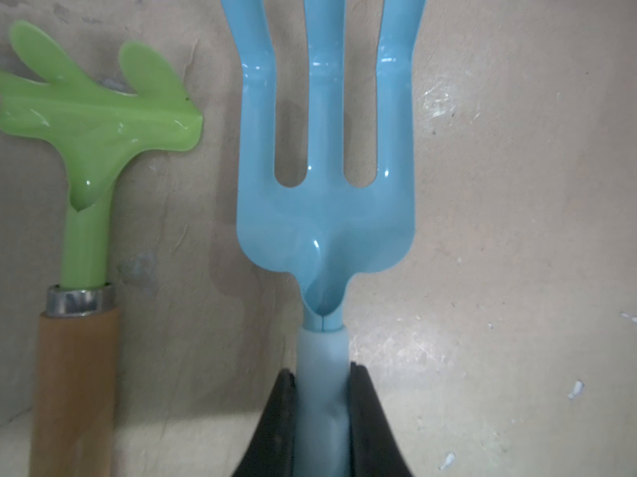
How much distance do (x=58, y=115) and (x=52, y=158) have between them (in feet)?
0.054

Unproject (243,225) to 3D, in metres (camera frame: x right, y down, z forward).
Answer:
(-0.029, -0.005, 0.102)

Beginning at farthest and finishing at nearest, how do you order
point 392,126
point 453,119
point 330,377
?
1. point 453,119
2. point 392,126
3. point 330,377

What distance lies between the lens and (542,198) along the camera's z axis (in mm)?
133

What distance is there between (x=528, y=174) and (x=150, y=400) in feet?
0.651

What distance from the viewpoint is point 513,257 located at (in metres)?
0.132

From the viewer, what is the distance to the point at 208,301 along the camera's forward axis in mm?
114

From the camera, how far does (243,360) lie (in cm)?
11.7

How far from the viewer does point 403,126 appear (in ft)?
0.338

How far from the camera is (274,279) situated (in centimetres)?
11.7

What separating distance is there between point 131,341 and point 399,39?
0.155m

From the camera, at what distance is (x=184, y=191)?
11.1 cm

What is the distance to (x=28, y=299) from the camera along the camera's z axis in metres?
0.105

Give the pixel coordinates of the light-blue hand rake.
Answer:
(324,206)

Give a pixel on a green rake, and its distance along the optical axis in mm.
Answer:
(88, 124), 100 mm

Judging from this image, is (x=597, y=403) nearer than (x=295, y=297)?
No

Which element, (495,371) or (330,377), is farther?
(495,371)

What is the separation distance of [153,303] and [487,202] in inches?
6.17

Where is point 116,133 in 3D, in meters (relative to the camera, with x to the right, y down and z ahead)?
(-0.076, -0.037, 0.102)
